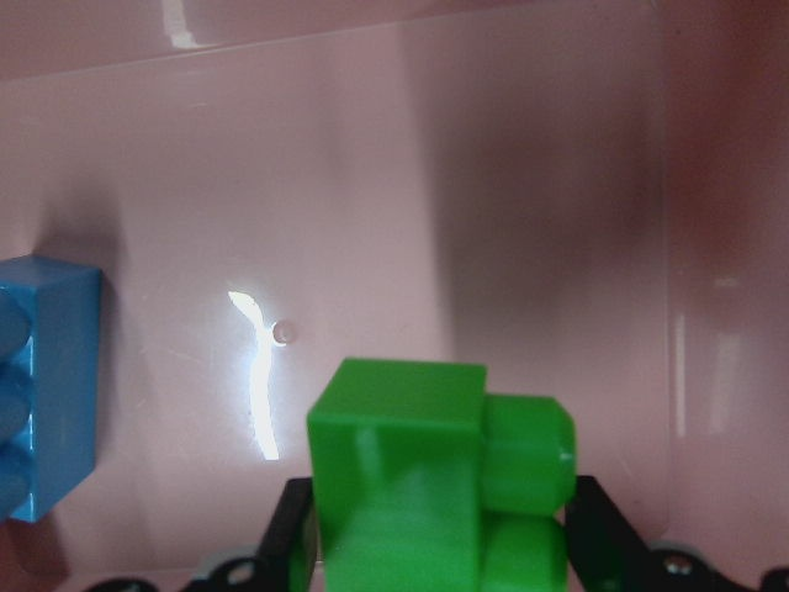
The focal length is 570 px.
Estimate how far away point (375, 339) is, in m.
0.24
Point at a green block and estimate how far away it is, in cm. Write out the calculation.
Location: (425, 459)
Endpoints: (313, 475), (573, 475)
Span in pixels = 573 - 313 = 260 px
Real span ≈ 6.1 cm
Distance = focal length · real span / span in pixels = 570 · 6.1 / 260 = 13.4 cm
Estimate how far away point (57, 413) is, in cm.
22.4
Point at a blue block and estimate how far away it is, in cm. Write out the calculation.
Location: (47, 295)
Endpoints: (50, 259), (50, 508)
Span in pixels = 508 - 259 = 249 px
Real span ≈ 9.9 cm
Distance = focal length · real span / span in pixels = 570 · 9.9 / 249 = 22.7 cm
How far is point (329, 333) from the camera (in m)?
0.24
